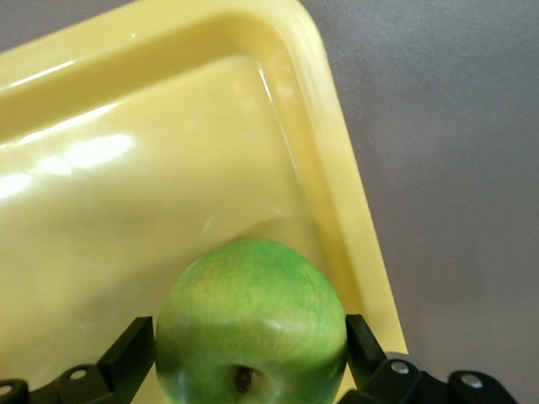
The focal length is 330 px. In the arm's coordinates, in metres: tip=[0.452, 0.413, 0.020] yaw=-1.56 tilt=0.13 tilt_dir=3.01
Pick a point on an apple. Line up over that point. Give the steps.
Apple: pixel (251, 324)
Going straight down, the gripper lands at: (250, 321)
Gap right in the picture ≈ 0.004 m
Gap up in the picture ≈ 0.029 m
Picture right, in the arm's axes = (cos(yaw), sin(yaw)) = (cos(-1.56), sin(-1.56)) = (0.011, -1.000)
Picture up, in the arm's axes = (-sin(yaw), cos(yaw)) = (1.000, 0.011)
Move = gap right * picture right + gap up * picture up = 0.004 * (0.011, -1.000) + 0.029 * (1.000, 0.011) = (0.029, -0.004) m
New position = tip + move = (0.452, 0.413) + (0.029, -0.004) = (0.481, 0.409) m
Distance to move = sqrt(0.029^2 + (-0.004)^2) = 0.029 m
Lined up before moving (within 0.02 m)? 0.029 >= 0.02, so no
